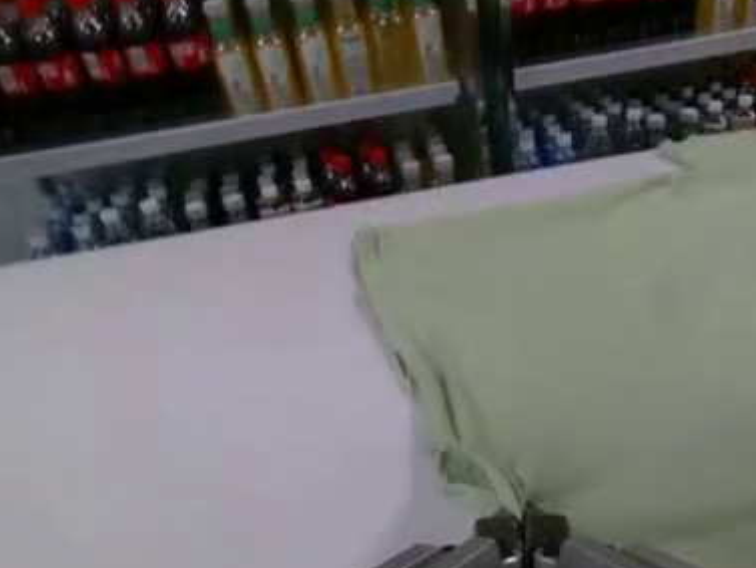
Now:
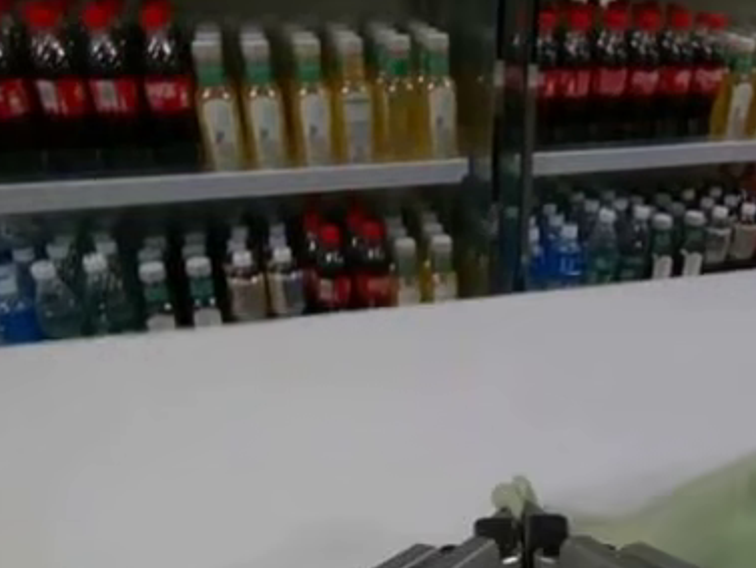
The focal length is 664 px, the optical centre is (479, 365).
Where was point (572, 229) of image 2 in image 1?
[566, 137]
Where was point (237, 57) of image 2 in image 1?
[243, 12]
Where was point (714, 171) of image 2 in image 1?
[715, 65]
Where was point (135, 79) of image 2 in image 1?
[160, 42]
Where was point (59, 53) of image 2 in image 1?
[96, 27]
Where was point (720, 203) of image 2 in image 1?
[717, 97]
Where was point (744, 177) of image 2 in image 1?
[747, 68]
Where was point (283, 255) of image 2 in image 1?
[305, 186]
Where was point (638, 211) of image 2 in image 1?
[631, 114]
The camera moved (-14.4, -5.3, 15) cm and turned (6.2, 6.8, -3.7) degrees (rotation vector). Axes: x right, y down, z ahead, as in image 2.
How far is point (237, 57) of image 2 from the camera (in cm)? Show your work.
In image 1: (243, 12)
Lens distortion: small
Corrected for the turn = (243, 12) rotated by (-6.2, -6.8, 3.7) degrees = (187, 69)
Shift in x = 187 − 237 = -50 px
Pixels from centre = 187 − 479 = -292 px
Depth = (focal length × move right − pixels from centre × move ahead) ÷ shift = (664 × (-14.4) − (-292) × 15) ÷ (-50) = (-9561.6 − (-4380)) ÷ (-50) = -5181.6 ÷ (-50) = 103.6 cm
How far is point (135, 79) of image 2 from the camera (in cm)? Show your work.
In image 1: (160, 42)
Lens distortion: small
Corrected for the turn = (160, 42) rotated by (-6.2, -6.8, 3.7) degrees = (96, 87)
Shift in x = 96 − 135 = -39 px
Pixels from centre = 96 − 479 = -383 px
Depth = (focal length × move right − pixels from centre × move ahead) ÷ shift = (664 × (-14.4) − (-383) × 15) ÷ (-39) = (-9561.6 − (-5745)) ÷ (-39) = -3816.6 ÷ (-39) = 97.9 cm
